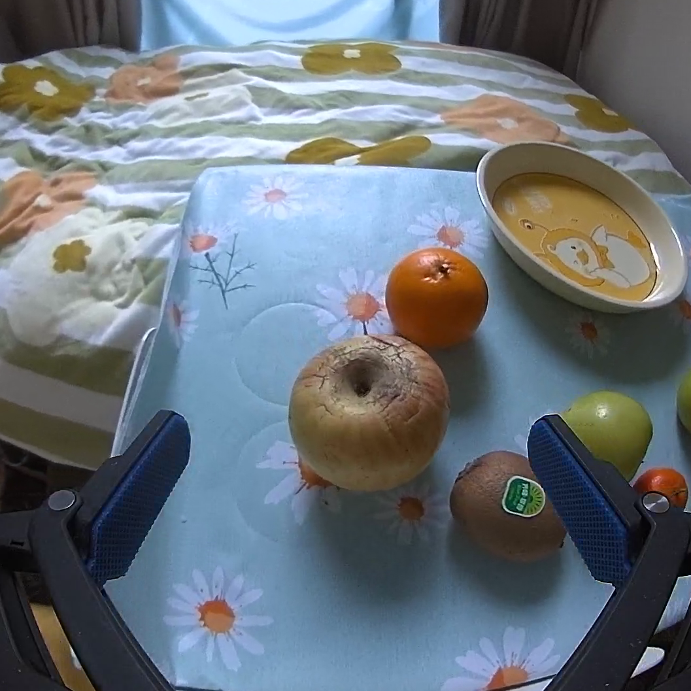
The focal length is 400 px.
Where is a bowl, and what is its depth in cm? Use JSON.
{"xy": [612, 252], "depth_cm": 29.4}
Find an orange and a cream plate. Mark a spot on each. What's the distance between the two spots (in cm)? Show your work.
Orange: at (434, 291), depth ~ 21.0 cm
Cream plate: at (525, 157), depth ~ 34.1 cm
Offset across the image ~ 17.3 cm
Depth offset = 34.1 - 21.0 = 13.1 cm
Distance = sqrt(offset across the image**2 + depth offset**2) = sqrt(17.3**2 + 13.1**2) = 21.7 cm
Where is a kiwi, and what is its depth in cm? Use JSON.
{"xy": [478, 494], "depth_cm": 15.9}
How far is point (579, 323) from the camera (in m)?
0.256
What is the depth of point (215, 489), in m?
0.181
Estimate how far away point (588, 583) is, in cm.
15.0
